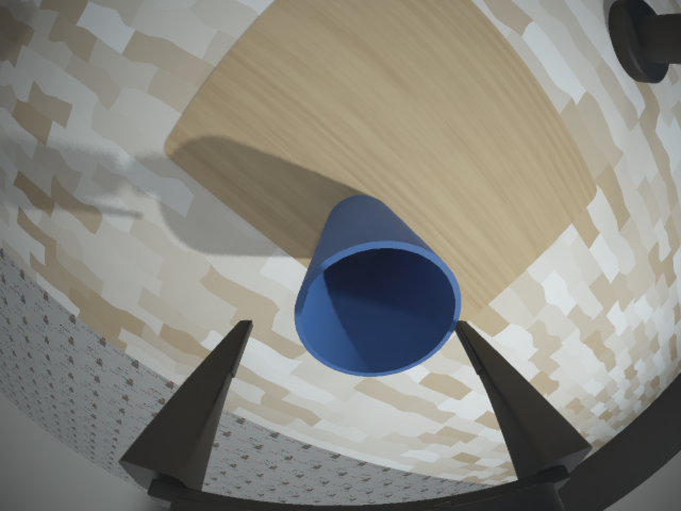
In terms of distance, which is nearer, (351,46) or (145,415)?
(351,46)

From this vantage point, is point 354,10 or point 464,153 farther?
point 464,153

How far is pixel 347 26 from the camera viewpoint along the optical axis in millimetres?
171

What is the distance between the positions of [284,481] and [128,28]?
111.53 inches

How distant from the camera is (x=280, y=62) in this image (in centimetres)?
18.2

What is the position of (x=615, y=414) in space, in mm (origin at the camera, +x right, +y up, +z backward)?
(629, -364, -440)

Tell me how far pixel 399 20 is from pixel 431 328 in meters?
0.202

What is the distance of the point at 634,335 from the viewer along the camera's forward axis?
321 mm

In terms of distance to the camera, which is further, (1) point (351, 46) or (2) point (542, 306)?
(2) point (542, 306)

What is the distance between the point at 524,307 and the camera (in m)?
0.279

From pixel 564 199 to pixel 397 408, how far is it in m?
0.295

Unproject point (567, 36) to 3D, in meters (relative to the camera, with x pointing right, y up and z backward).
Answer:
(0.191, 0.184, -0.164)

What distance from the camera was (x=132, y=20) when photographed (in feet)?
0.509

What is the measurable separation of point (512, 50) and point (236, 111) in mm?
213

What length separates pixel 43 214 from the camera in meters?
0.221

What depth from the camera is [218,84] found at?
7.33 inches

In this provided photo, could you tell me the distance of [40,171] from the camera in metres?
0.202
